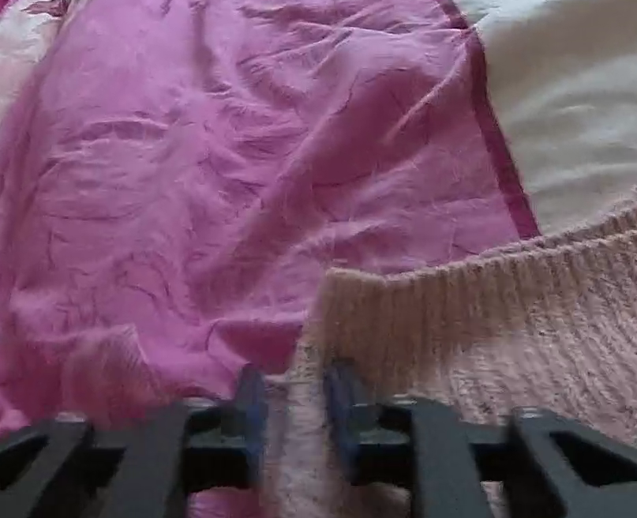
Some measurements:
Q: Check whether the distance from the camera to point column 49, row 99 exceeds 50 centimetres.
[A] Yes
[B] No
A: B
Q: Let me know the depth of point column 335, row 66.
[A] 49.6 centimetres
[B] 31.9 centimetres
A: B
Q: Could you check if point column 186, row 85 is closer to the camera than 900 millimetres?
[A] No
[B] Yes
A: B
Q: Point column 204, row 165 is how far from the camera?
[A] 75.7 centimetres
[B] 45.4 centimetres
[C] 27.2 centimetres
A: C
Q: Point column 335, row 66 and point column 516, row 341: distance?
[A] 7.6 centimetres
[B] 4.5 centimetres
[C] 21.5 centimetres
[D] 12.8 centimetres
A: C
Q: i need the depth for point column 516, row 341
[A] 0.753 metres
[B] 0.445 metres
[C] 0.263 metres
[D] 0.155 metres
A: D
